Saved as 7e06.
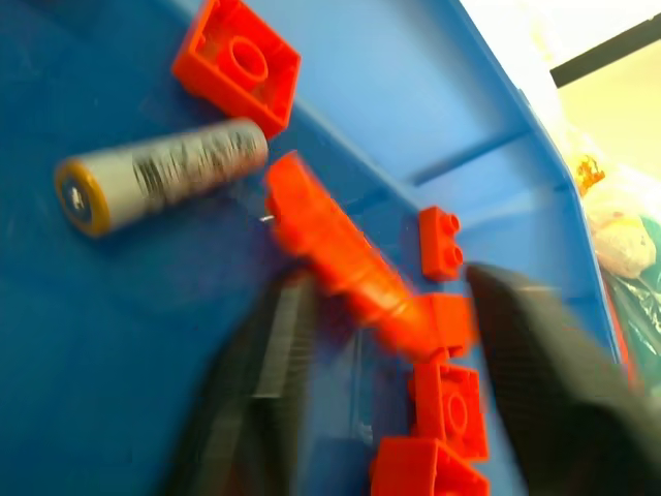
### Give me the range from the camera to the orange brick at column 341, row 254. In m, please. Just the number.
0.106

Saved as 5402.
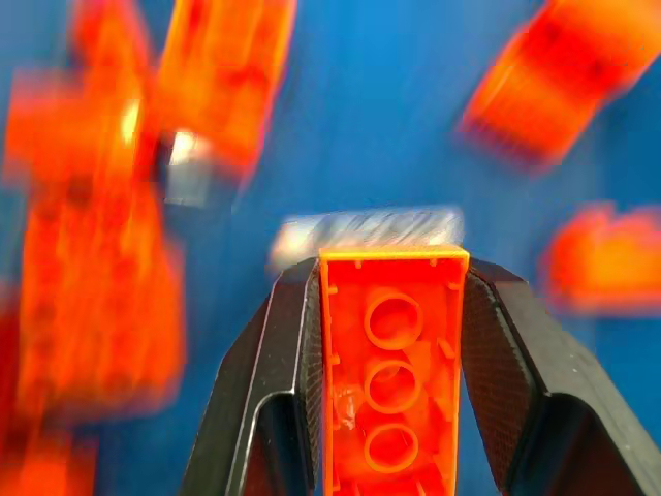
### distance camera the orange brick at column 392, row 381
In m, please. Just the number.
0.092

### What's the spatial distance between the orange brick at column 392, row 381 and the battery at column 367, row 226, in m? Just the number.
0.043

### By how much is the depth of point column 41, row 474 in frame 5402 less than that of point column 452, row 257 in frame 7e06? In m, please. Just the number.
0.096

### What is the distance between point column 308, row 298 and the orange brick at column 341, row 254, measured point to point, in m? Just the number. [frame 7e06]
0.017

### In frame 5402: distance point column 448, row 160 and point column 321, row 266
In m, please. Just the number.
0.064

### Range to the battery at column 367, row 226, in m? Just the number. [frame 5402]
0.114

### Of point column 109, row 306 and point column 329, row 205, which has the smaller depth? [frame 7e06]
point column 109, row 306

